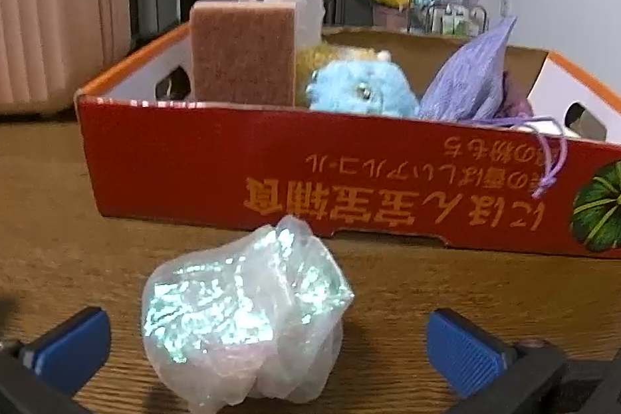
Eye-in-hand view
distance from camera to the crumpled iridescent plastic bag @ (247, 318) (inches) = 5.4
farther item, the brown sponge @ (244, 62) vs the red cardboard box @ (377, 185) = brown sponge
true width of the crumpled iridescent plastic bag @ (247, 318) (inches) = 2.5
